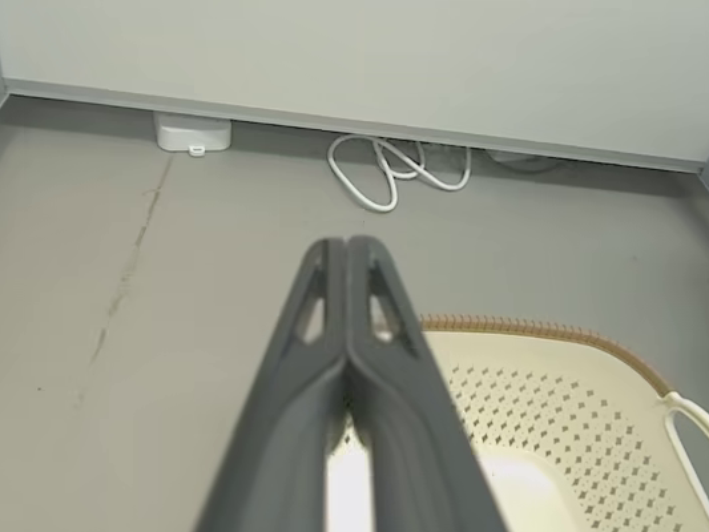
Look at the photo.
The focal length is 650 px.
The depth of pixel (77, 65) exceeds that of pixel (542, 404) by 18.0 centimeters.
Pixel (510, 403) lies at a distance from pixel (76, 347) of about 38.9 centimeters.
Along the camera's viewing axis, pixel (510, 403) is 55.3 centimeters out.
